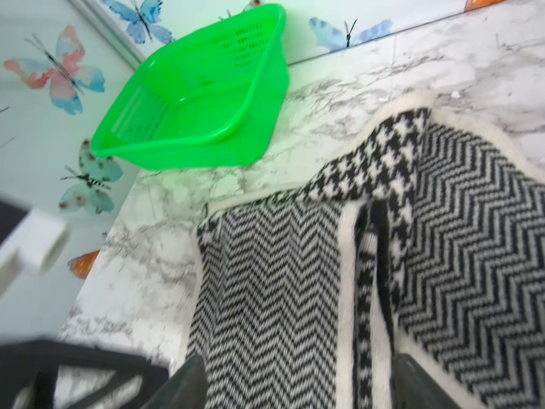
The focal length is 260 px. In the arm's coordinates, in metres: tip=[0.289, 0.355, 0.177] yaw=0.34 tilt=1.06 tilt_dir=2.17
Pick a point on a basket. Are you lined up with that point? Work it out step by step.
Basket: at (199, 154)
Where the gripper would land if it went straight down: (364, 383)
Error right in the picture ≈ -0.201 m
Error up in the picture ≈ 0.275 m
Picture right, in the arm's axes = (cos(yaw), sin(yaw)) = (cos(0.34), sin(0.34)) = (0.943, 0.333)
Picture up, in the arm's axes = (-sin(yaw), cos(yaw)) = (-0.333, 0.943)
Move = error right × picture right + error up × picture up = -0.201 × (0.943, 0.333) + 0.275 × (-0.333, 0.943) = (-0.281, 0.192) m
Target = tip + move = (0.289, 0.355) + (-0.281, 0.192) = (0.008, 0.547) m
Distance to move = √((-0.281)² + 0.192²) = 0.340 m
Lined up (within 0.02 m)? 0.340 ≥ 0.02, so no
